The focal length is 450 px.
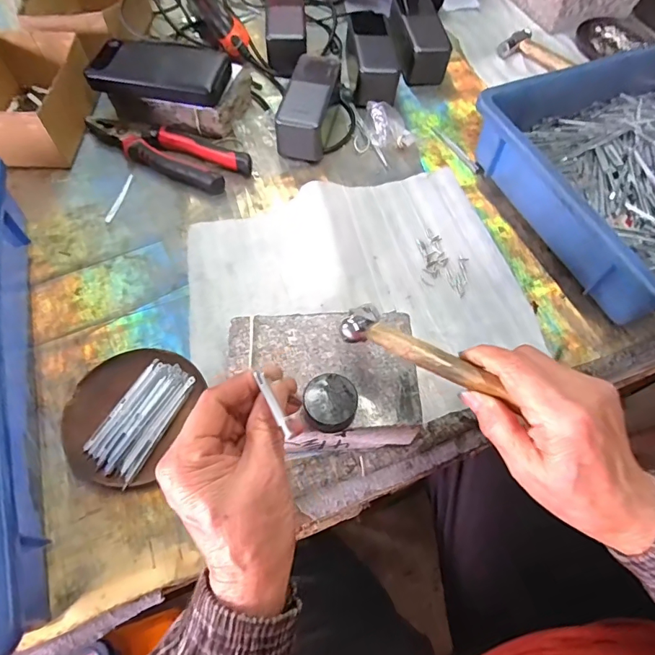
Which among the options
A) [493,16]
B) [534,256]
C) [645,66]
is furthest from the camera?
[493,16]

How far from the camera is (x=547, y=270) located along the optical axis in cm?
47.3

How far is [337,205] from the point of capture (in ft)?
1.531

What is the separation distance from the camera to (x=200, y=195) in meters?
0.510

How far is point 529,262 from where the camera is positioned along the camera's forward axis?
47.4cm

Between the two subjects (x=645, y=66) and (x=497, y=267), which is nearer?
(x=497, y=267)

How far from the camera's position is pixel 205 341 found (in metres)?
0.409

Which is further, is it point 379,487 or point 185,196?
point 185,196

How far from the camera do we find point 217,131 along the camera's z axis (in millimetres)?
542

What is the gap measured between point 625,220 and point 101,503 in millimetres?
592

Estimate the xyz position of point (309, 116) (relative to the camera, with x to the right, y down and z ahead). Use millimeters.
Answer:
(-21, -238, 501)

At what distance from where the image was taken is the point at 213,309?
1.405 feet

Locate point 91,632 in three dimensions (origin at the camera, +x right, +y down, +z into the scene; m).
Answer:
(-0.170, 0.220, 0.321)

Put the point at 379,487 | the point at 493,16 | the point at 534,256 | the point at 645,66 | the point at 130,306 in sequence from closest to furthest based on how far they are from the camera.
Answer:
the point at 379,487, the point at 130,306, the point at 534,256, the point at 645,66, the point at 493,16

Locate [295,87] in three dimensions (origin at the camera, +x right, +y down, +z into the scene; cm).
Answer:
(-3.7, -28.0, 52.0)

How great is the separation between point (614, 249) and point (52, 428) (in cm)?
50.7

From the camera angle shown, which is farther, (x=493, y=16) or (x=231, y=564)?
(x=493, y=16)

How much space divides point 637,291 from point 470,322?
0.460ft

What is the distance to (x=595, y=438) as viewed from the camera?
23.5 centimetres

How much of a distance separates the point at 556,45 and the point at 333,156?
0.400 metres

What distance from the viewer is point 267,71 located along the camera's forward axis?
23.72 inches

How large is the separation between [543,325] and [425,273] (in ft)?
0.410

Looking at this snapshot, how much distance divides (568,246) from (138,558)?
1.558 ft
